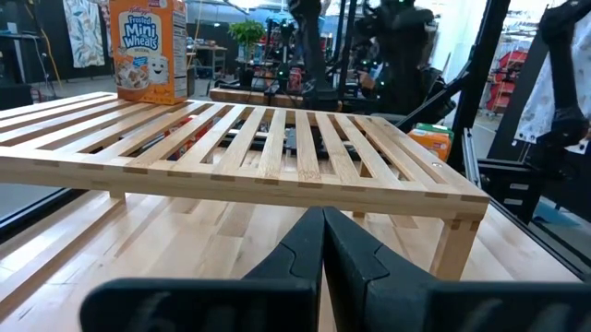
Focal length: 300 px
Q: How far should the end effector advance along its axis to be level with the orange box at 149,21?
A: 223 mm.
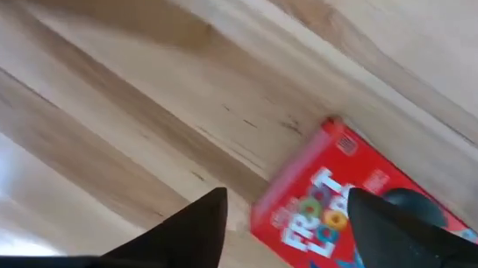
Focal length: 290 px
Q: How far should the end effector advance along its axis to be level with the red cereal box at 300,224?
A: 64 mm.
